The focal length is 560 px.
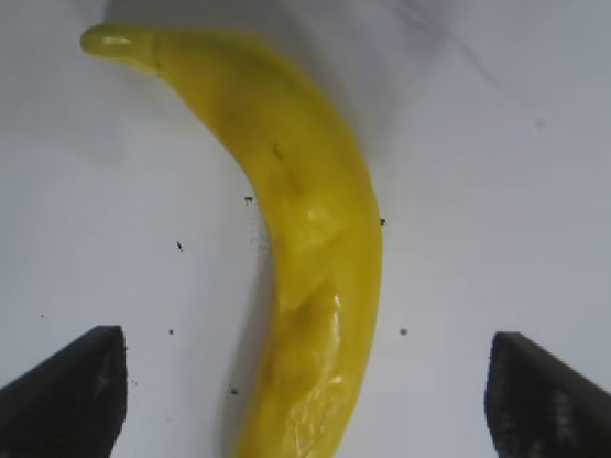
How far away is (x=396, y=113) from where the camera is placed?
0.19 metres

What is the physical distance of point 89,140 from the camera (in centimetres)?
18.3

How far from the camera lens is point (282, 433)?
0.18m

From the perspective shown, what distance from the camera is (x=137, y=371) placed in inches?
7.97

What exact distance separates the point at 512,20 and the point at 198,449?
0.613ft

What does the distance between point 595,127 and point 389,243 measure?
8.2cm

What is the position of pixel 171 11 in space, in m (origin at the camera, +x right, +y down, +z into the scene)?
(-0.042, -0.068, 0.177)

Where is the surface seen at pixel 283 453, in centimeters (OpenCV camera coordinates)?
(-0.7, 7.0, 17.9)

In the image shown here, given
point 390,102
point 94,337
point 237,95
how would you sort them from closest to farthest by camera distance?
point 94,337 < point 237,95 < point 390,102

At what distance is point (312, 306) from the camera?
0.17 m

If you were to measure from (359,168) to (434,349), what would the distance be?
8.2cm

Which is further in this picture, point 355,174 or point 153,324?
point 153,324

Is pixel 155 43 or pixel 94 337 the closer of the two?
pixel 94 337

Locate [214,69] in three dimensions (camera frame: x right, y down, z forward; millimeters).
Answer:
(-26, -45, 158)

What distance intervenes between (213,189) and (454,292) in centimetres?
9.4

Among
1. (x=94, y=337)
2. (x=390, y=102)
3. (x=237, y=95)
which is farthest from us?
(x=390, y=102)

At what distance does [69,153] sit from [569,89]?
0.17 m

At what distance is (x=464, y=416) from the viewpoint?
0.715 ft

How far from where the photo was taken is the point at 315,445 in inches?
7.02

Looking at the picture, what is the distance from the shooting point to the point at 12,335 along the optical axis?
0.640 feet

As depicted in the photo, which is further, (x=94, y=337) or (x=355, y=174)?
(x=355, y=174)

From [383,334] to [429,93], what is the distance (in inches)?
3.44

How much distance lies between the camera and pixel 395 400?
0.702 ft
